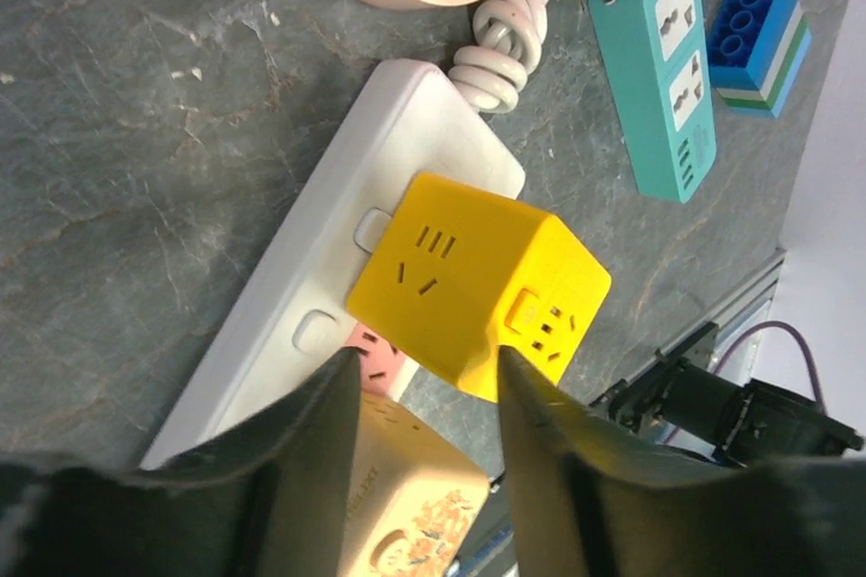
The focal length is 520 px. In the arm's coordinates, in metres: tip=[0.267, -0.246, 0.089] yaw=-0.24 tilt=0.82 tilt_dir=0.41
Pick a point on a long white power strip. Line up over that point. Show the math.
Long white power strip: pixel (411, 131)
Where the gripper would land: (334, 298)
Error right in the picture ≈ 0.035 m
Error up in the picture ≈ 0.054 m
Picture right, in the arm's axes = (cos(yaw), sin(yaw)) = (cos(-0.24), sin(-0.24)) = (0.971, -0.238)
Picture up, in the arm's axes = (-sin(yaw), cos(yaw)) = (0.238, 0.971)
Move = error right × picture right + error up × picture up = 0.035 × (0.971, -0.238) + 0.054 × (0.238, 0.971) = (0.047, 0.044) m
Target = tip + move = (0.267, -0.246) + (0.047, 0.044) = (0.314, -0.202) m
Length of the move = √(0.047² + 0.044²) = 0.064 m
Lined up to begin with (within 0.02 m)? 0.064 ≥ 0.02, so no
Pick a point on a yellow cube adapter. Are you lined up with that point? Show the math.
Yellow cube adapter: pixel (482, 279)
Where the gripper would land: (334, 298)
Error right in the picture ≈ 0.022 m
Error up in the picture ≈ 0.017 m
Picture right, in the arm's axes = (cos(yaw), sin(yaw)) = (cos(-0.24), sin(-0.24)) = (0.971, -0.238)
Picture up, in the arm's axes = (-sin(yaw), cos(yaw)) = (0.238, 0.971)
Move = error right × picture right + error up × picture up = 0.022 × (0.971, -0.238) + 0.017 × (0.238, 0.971) = (0.025, 0.011) m
Target = tip + move = (0.267, -0.246) + (0.025, 0.011) = (0.292, -0.235) m
Length of the move = √(0.025² + 0.011²) = 0.027 m
Lined up (within 0.02 m)? 0.027 ≥ 0.02, so no
